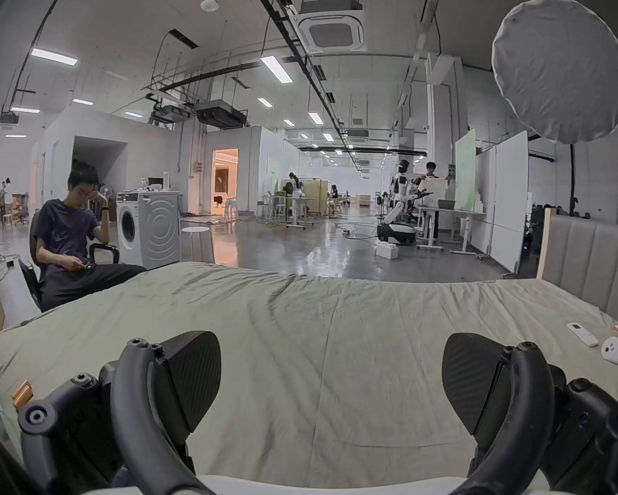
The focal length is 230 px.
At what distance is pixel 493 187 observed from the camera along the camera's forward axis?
8.845 feet

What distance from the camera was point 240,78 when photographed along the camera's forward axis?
5.675 meters

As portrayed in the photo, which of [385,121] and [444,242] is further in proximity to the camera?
[385,121]

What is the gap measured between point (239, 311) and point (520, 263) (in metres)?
2.973

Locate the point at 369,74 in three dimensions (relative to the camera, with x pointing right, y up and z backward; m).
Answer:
(1.668, 5.047, -5.404)

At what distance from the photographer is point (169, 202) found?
2.311 metres

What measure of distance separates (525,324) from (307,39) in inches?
157.05

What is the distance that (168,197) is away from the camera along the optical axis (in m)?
2.287

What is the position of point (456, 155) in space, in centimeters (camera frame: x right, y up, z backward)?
(291.9, 178.8, -375.2)

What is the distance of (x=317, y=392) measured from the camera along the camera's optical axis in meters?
0.399

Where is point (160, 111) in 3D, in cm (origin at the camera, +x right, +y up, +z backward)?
(-459.0, 390.1, -531.7)

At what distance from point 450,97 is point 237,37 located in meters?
5.565

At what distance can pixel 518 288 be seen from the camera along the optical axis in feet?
2.528

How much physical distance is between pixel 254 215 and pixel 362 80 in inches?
211.11

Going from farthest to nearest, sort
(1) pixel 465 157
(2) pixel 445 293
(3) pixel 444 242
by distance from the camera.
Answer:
(3) pixel 444 242 → (1) pixel 465 157 → (2) pixel 445 293

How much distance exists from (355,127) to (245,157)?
383.2 centimetres

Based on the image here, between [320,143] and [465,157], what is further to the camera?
[320,143]

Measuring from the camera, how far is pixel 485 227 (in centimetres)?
303.2

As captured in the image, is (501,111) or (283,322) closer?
(283,322)

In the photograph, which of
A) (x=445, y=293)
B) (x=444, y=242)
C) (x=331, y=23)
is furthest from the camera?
(x=444, y=242)

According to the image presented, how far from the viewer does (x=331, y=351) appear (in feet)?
1.738

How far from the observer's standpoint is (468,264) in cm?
276.1

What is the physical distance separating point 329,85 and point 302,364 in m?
7.861
